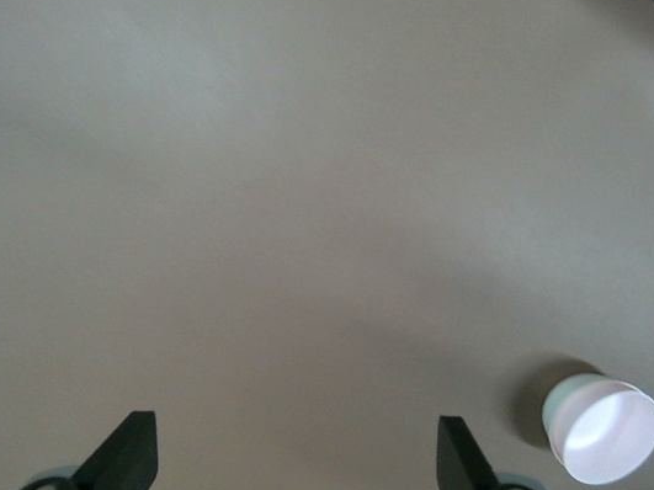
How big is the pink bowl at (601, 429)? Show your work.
Physical size ≈ 11.3 cm
Opposite edges: (557, 457), (642, 392)
Size in the image = sqrt((642 - 557)^2 + (457 - 392)^2) = 107 px
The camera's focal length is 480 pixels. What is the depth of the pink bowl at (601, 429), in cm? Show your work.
Distance from the camera = focal length * physical size / size in the image = 480 * 11.3 / 107 = 50.7 cm
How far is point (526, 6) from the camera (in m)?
0.48
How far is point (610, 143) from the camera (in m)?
0.51
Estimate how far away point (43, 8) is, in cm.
47.5
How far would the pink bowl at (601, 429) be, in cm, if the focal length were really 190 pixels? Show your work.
Distance from the camera = focal length * physical size / size in the image = 190 * 11.3 / 107 = 20.1 cm
